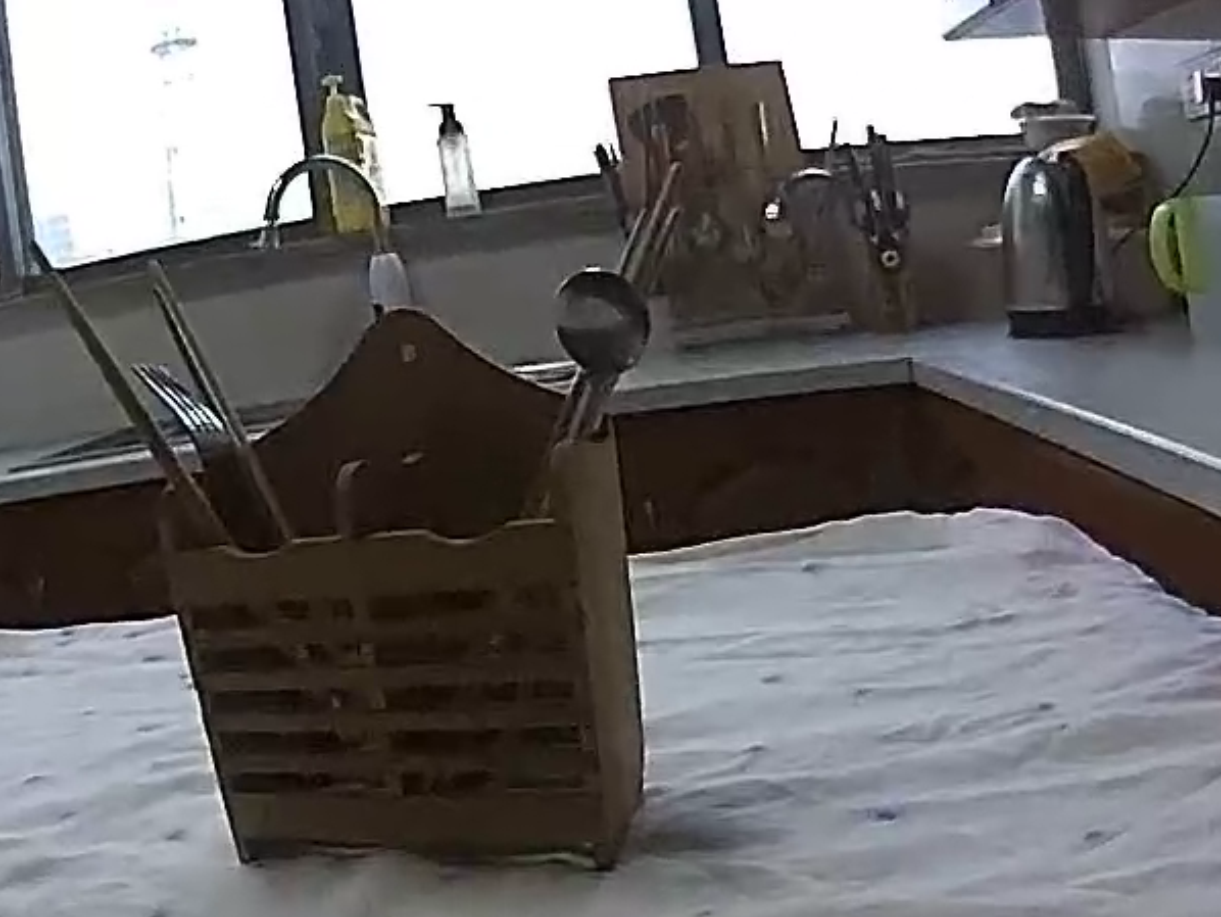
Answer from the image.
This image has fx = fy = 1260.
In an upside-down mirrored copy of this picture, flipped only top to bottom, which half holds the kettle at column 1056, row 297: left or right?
Right

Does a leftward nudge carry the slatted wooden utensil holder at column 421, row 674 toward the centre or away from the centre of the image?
Away from the centre

